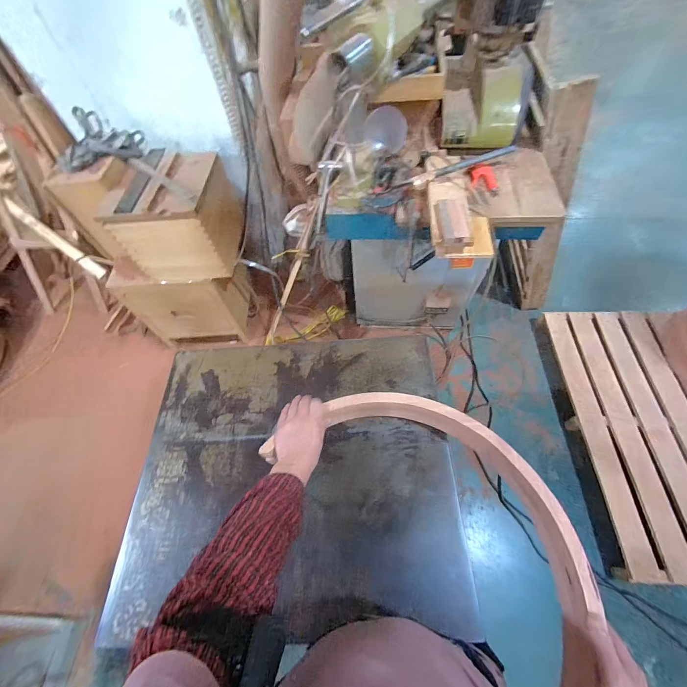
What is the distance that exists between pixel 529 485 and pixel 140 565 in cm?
70.1

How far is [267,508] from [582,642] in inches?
18.57

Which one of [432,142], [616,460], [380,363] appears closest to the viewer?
[380,363]

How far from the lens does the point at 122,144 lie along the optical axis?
3.793 feet

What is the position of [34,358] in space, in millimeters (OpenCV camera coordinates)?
(-1790, 86, 1817)

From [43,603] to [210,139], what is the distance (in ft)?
6.41

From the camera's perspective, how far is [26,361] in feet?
5.85

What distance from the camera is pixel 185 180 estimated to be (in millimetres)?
1099

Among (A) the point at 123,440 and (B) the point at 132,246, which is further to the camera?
(A) the point at 123,440

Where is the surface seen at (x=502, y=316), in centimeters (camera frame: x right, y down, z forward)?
(92.2, -15.4, 181.6)

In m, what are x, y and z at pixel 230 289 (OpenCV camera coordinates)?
(-0.583, -0.276, 1.613)

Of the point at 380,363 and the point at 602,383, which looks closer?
the point at 380,363

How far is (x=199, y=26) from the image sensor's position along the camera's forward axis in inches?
40.68

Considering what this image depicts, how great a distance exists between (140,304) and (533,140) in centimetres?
165.0

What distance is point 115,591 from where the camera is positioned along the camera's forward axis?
1.826 ft

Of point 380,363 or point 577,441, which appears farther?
point 577,441

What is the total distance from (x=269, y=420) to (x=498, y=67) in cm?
122.1

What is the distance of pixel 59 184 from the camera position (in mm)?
1112

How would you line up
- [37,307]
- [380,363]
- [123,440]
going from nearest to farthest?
[380,363]
[123,440]
[37,307]

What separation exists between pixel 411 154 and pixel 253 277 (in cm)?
97.6

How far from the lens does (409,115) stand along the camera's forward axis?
1.06 metres

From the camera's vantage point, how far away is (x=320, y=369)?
75.1 cm

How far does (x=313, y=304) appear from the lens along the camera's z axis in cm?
175.5
